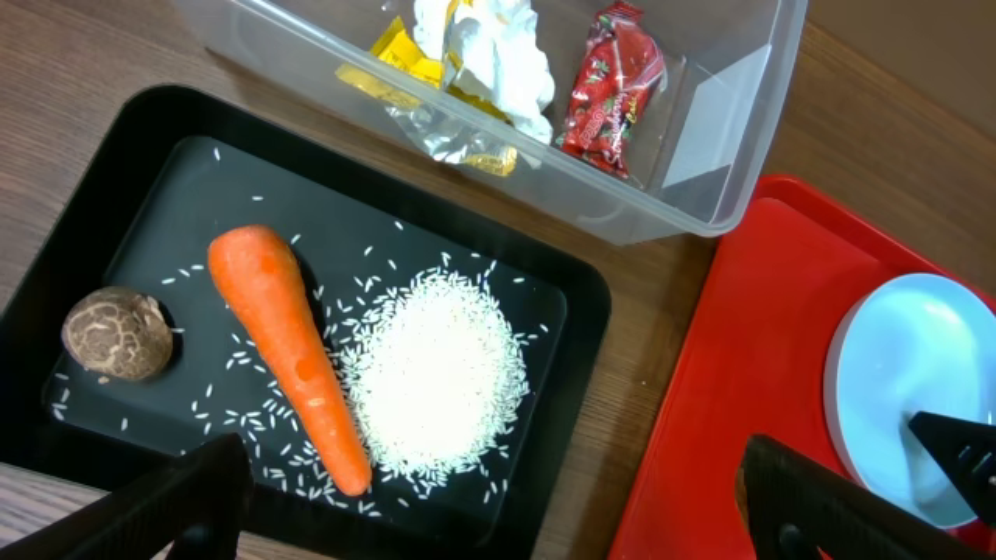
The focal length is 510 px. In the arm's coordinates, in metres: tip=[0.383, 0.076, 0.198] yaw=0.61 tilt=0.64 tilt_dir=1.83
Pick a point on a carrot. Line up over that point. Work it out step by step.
Carrot: at (251, 257)
Going straight down, the gripper lands at: (409, 387)
Error right in the picture ≈ -0.081 m
Error up in the picture ≈ 0.065 m
Picture right, in the arm's axes = (cos(yaw), sin(yaw)) = (cos(0.61), sin(0.61)) = (0.820, 0.573)
Picture up, in the arm's axes = (-sin(yaw), cos(yaw)) = (-0.573, 0.820)
Move = error right × picture right + error up × picture up = -0.081 × (0.820, 0.573) + 0.065 × (-0.573, 0.820) = (-0.104, 0.007) m
Target = tip + move = (0.383, 0.076) + (-0.104, 0.007) = (0.279, 0.083) m
Distance to move = √((-0.104)² + 0.007²) = 0.104 m
Already lined up (within 0.02 m)? 0.104 ≥ 0.02, so no
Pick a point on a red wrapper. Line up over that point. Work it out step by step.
Red wrapper: at (620, 72)
Going straight down, the gripper lands at: (409, 387)
Error right in the picture ≈ 0.124 m
Error up in the picture ≈ 0.199 m
Picture right, in the arm's axes = (cos(yaw), sin(yaw)) = (cos(0.61), sin(0.61)) = (0.820, 0.573)
Picture up, in the arm's axes = (-sin(yaw), cos(yaw)) = (-0.573, 0.820)
Move = error right × picture right + error up × picture up = 0.124 × (0.820, 0.573) + 0.199 × (-0.573, 0.820) = (-0.012, 0.234) m
Target = tip + move = (0.383, 0.076) + (-0.012, 0.234) = (0.371, 0.310) m
Distance to move = √((-0.012)² + 0.234²) = 0.234 m
Already lined up (within 0.02 m)? 0.234 ≥ 0.02, so no
